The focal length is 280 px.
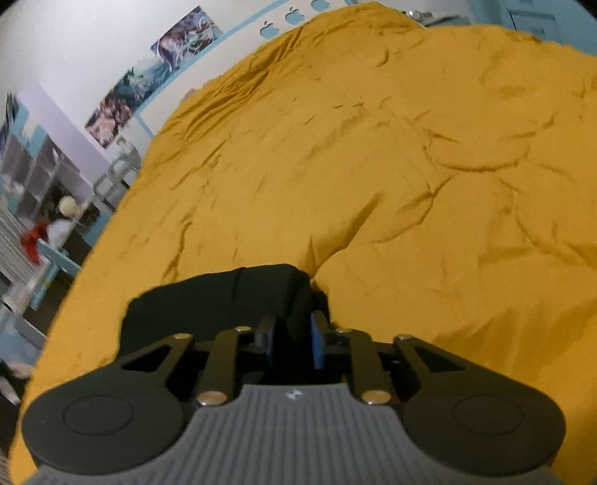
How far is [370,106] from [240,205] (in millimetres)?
238

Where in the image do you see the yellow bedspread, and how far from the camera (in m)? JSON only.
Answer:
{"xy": [410, 149], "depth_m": 0.232}

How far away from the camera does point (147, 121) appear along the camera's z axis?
1.695 metres

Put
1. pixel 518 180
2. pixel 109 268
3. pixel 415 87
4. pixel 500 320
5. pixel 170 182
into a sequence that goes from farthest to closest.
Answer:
pixel 170 182, pixel 109 268, pixel 415 87, pixel 518 180, pixel 500 320

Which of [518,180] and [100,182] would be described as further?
[100,182]

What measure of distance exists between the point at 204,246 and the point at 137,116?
1.975 m

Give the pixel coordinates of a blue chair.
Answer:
(52, 261)

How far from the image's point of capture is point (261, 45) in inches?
53.76

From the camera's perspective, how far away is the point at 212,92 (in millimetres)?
1252

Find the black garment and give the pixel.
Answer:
(224, 302)

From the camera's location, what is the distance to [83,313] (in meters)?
0.561

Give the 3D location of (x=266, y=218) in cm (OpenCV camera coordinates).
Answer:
(-3.4, -3.5, 30.5)

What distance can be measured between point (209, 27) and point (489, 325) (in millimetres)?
2000

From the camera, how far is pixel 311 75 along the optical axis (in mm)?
856

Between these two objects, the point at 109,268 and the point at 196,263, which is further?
the point at 109,268

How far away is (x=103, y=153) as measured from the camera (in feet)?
6.082

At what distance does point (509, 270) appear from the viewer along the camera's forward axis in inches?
4.43

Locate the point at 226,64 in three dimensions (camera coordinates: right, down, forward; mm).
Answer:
(-454, -1188, 1460)

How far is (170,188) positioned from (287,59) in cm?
88.3

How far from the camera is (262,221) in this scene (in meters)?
0.306
